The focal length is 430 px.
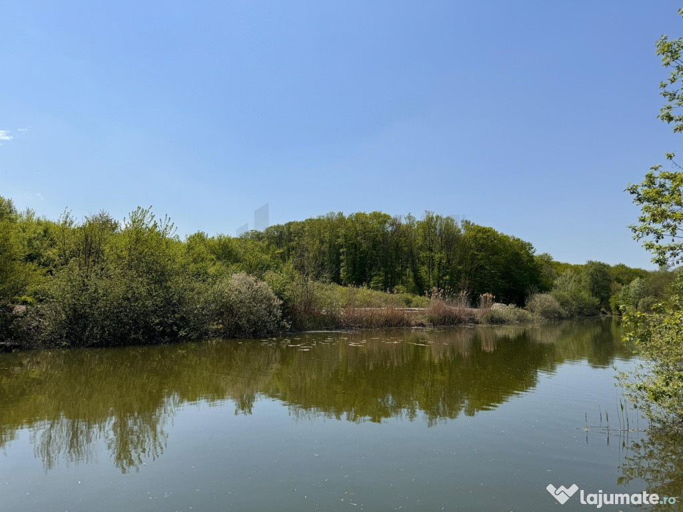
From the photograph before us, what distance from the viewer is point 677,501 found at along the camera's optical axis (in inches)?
187

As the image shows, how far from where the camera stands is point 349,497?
4.72m

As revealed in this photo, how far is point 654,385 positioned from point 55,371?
13835 millimetres

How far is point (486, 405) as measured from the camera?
29.0ft

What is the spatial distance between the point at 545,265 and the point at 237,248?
53.3 meters

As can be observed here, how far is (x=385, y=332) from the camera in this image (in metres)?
25.2

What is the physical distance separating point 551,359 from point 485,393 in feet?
23.8

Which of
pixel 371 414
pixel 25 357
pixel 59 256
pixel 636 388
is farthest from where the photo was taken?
pixel 59 256

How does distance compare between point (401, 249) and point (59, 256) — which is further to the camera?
point (401, 249)

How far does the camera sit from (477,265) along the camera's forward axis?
51.6 m

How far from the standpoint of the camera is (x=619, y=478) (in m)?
5.38

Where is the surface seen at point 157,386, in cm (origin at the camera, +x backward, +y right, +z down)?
(-1030, -439, 312)

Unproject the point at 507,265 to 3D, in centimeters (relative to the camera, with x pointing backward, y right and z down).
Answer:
(-5456, 2107, 122)

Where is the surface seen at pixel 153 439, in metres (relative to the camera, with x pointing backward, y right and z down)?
(-6.63, -2.89, 2.83)

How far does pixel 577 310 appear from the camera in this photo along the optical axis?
50.2m

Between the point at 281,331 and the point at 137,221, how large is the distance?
8.91m

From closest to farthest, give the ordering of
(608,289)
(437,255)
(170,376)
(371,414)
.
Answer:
(371,414)
(170,376)
(437,255)
(608,289)

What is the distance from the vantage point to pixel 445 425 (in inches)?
294

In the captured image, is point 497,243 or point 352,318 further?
point 497,243

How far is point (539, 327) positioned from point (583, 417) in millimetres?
26462

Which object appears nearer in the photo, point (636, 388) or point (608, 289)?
point (636, 388)

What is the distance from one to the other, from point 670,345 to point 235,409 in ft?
25.0

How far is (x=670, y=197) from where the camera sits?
596 centimetres
